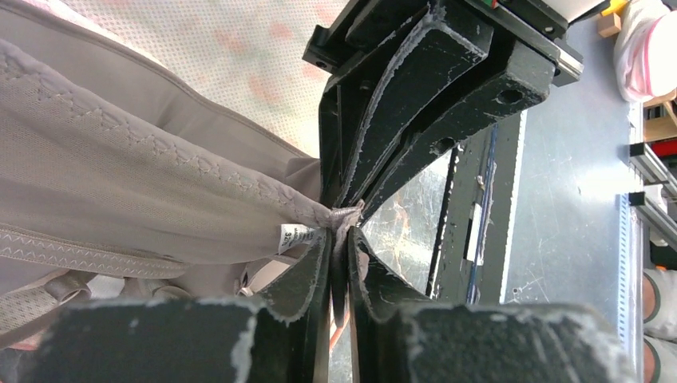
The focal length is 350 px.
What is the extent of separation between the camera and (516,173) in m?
0.471

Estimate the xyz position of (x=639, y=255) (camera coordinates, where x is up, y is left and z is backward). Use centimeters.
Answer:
(-12.5, -58.7, -67.8)

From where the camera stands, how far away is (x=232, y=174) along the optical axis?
147mm

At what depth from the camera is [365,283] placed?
8.7 cm

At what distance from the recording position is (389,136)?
138 millimetres

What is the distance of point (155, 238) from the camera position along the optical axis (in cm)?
16.3

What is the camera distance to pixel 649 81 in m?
0.679

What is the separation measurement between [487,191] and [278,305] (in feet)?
1.342

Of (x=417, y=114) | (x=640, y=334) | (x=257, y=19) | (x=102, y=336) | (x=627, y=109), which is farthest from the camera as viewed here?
(x=627, y=109)

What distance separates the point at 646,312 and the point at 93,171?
0.965 meters

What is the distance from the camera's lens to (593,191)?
604 millimetres

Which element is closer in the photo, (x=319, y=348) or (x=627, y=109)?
(x=319, y=348)

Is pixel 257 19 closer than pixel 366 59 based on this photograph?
No

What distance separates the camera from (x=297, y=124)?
0.295 meters

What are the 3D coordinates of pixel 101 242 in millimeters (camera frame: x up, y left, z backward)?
(-24, 116, -164)

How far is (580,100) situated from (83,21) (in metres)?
0.722

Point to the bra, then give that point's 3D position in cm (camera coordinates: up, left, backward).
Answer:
(144, 183), at (0.4, 8.6, -14.7)

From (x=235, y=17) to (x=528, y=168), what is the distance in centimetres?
42.5
